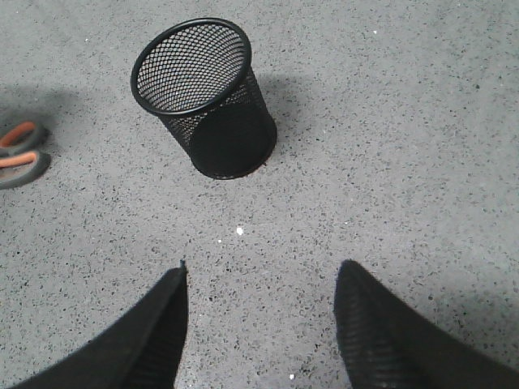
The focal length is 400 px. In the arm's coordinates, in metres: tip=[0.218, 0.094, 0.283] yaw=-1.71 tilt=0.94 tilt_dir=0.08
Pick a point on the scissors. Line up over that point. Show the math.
Scissors: at (22, 162)
Spot straight below the gripper: (339, 364)
Gap right in the image ≈ -0.291 m
Gap up in the image ≈ 0.204 m
Image right, in the arm's axes = (cos(yaw), sin(yaw)) = (cos(-1.71), sin(-1.71)) = (-0.139, -0.990)
Image up, in the arm's axes = (-sin(yaw), cos(yaw)) = (0.990, -0.139)
Move = gap right × image right + gap up × image up = -0.291 × (-0.139, -0.990) + 0.204 × (0.990, -0.139) = (0.242, 0.260) m
Goal = tip + move = (0.218, 0.094) + (0.242, 0.260) = (0.460, 0.354) m
Length of the move = √(0.242² + 0.260²) = 0.355 m
Lined up before moving (within 0.02 m)? 0.355 ≥ 0.02, so no
